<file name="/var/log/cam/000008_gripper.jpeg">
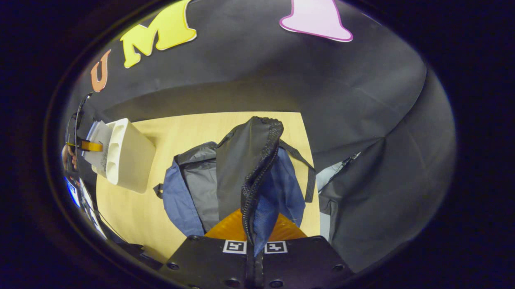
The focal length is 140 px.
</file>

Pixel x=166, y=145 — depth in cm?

46.8

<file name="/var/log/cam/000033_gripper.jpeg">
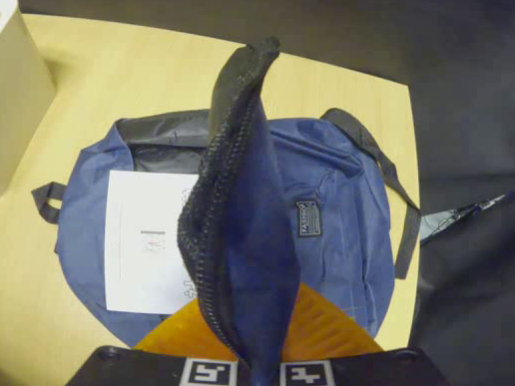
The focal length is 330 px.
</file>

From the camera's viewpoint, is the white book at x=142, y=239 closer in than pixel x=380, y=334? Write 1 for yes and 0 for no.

1

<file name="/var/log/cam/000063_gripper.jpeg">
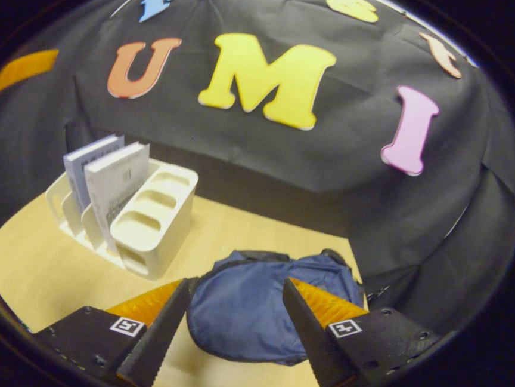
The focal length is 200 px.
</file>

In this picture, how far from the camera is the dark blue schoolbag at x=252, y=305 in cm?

34.9

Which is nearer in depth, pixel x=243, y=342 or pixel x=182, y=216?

pixel x=243, y=342

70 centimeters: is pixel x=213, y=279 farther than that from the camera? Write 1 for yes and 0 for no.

0

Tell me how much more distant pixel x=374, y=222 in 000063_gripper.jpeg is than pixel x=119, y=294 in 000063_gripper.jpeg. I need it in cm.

35.0

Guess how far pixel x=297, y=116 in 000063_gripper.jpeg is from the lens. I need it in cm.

52.6

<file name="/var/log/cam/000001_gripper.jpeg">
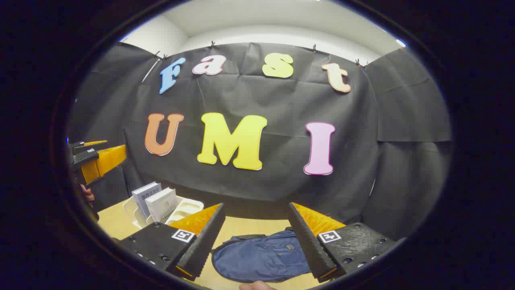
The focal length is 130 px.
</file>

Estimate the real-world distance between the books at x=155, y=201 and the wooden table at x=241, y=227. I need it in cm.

48.0

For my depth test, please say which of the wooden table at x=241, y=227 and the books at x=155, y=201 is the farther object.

wooden table

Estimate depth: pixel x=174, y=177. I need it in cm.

69.0

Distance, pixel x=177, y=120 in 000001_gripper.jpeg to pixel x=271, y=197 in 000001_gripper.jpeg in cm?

74.8

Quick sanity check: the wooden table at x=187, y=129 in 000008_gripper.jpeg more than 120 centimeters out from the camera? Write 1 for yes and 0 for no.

0

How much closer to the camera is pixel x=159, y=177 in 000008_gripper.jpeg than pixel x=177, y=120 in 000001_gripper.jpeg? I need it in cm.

29.5

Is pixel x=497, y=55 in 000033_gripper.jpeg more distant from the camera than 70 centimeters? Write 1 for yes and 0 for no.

0

